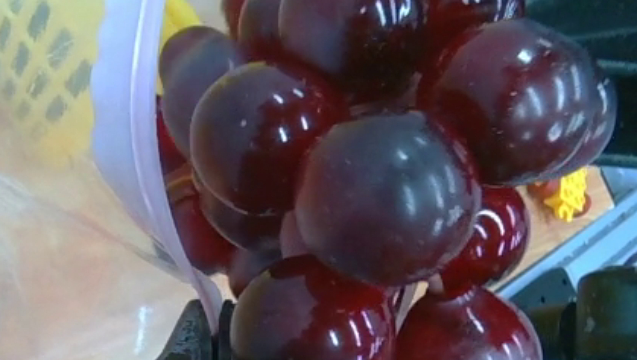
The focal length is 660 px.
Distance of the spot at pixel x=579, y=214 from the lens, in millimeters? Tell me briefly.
The estimated depth of the spot at pixel x=579, y=214 from the camera is 674 mm.
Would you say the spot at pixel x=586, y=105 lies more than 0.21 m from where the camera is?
no
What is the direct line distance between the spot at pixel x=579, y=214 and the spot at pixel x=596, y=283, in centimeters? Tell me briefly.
The spot at pixel x=579, y=214 and the spot at pixel x=596, y=283 are 17.1 cm apart.
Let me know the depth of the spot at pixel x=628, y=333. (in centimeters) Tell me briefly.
From the lens, the spot at pixel x=628, y=333 is about 48.4 cm away.
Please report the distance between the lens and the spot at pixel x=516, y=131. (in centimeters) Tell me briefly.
The spot at pixel x=516, y=131 is at a depth of 9.3 cm.
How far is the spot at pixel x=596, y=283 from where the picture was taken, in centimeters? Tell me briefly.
Looking through the camera, the spot at pixel x=596, y=283 is about 51.5 cm away.
